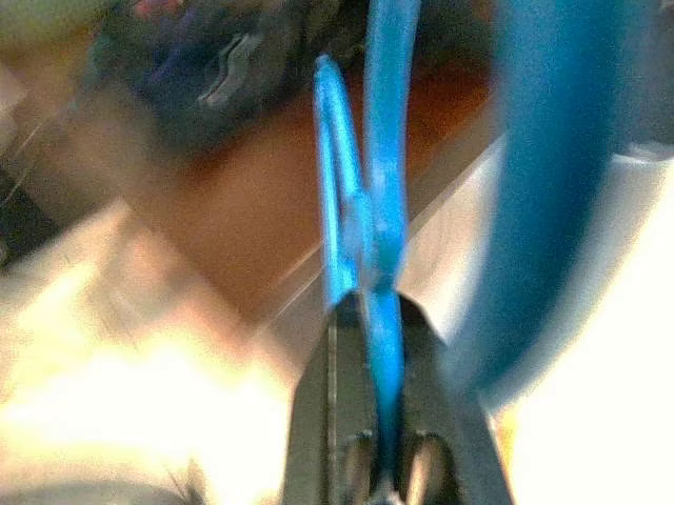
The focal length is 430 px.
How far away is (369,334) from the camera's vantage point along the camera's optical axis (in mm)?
77

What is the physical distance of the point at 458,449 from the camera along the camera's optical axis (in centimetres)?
6.4

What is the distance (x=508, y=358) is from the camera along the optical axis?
0.068 metres

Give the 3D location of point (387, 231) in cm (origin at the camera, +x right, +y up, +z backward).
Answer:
(0.9, 0.3, -7.4)

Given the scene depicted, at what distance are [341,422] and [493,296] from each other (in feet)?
0.096

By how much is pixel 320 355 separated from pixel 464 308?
26mm

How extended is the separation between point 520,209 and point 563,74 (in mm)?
20

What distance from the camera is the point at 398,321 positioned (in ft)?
0.262

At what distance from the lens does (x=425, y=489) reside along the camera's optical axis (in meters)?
0.064

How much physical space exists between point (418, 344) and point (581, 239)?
1.30 inches

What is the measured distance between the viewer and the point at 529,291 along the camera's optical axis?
0.206ft

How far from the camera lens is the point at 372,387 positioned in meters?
0.069

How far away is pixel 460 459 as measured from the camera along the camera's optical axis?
0.064m

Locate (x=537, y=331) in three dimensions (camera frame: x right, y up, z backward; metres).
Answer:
(0.031, -0.013, -0.065)

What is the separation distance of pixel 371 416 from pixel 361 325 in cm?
1.9

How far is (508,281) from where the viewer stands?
62mm

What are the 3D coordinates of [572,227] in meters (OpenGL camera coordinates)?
(0.033, 0.003, -0.060)
